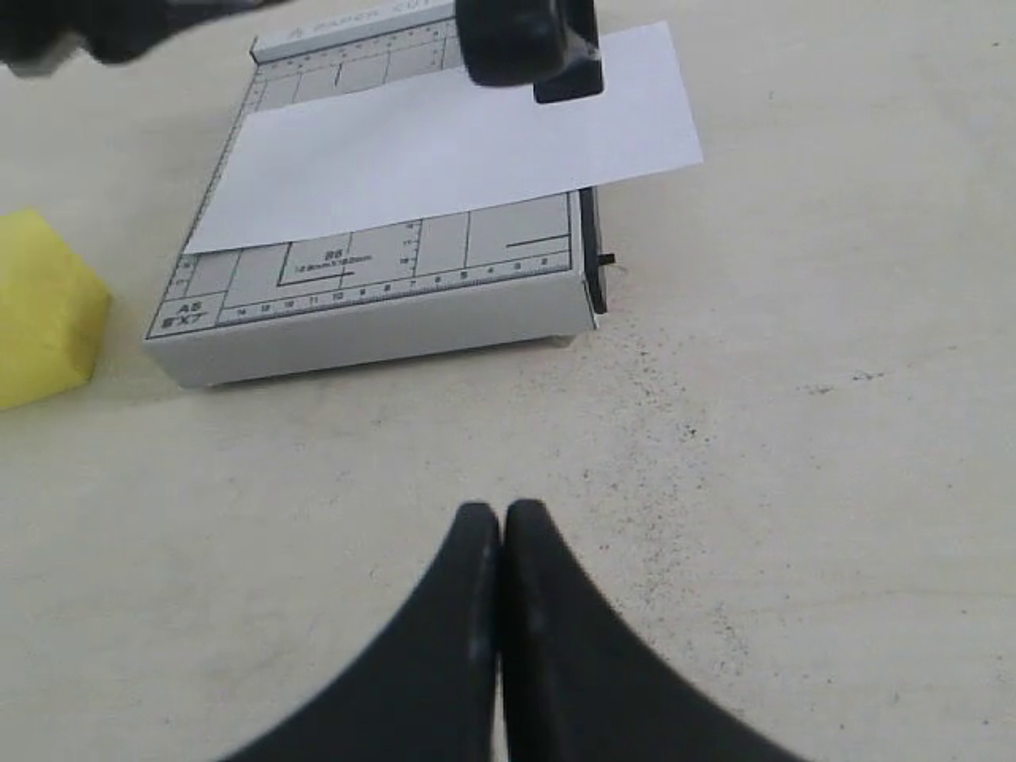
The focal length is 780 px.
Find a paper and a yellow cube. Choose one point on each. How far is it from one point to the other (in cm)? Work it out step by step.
Paper: pixel (432, 143), depth ≈ 34.6 cm
Yellow cube: pixel (54, 302), depth ≈ 35.5 cm
Gap across the image ≈ 18.4 cm
Depth gap = 35.5 - 34.6 = 0.9 cm
Straight-line distance = sqrt(gap across the image^2 + depth gap^2) = sqrt(18.4^2 + 0.9^2) = 18.4 cm
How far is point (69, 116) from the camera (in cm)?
55.3
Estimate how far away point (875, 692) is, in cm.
20.1
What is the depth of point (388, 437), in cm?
29.5
